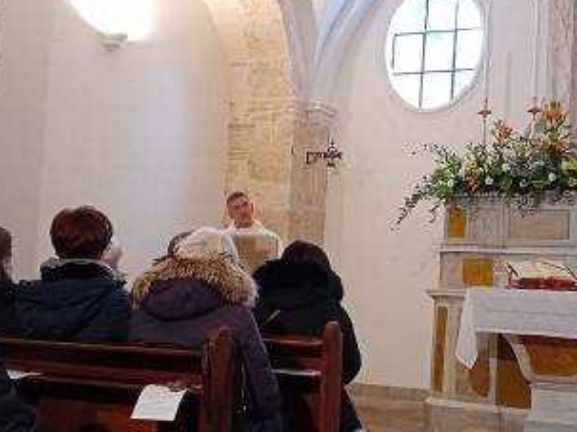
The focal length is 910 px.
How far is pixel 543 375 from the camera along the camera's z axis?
6871 mm

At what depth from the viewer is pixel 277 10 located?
10.2 meters

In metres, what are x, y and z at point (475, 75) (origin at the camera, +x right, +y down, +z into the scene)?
(2.20, -1.66, 10.69)

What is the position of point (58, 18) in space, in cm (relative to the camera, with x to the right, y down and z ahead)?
(-207, -178, 829)

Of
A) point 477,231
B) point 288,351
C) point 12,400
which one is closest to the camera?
point 12,400

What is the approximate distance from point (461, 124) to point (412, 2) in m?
1.80

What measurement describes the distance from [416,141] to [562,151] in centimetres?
350

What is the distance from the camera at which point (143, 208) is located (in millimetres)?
9425

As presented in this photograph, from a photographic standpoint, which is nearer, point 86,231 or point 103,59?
point 86,231

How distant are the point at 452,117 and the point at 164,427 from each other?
8.11 meters

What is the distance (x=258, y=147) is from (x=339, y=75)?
1565mm

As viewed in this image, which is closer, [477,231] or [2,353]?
[2,353]

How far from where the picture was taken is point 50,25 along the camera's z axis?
8207mm

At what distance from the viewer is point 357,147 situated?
36.9 feet

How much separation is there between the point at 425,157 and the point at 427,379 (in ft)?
8.57

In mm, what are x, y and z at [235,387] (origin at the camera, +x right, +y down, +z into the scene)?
(-190, 614, 3251)

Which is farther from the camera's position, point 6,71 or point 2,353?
point 6,71

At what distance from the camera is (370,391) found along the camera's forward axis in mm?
10688

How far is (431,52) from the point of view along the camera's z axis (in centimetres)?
1113

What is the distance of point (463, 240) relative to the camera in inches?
306

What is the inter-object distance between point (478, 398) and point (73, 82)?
4593 millimetres

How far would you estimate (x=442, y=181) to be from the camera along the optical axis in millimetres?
7774

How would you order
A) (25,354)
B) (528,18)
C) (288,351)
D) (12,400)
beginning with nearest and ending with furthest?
(12,400) < (25,354) < (288,351) < (528,18)
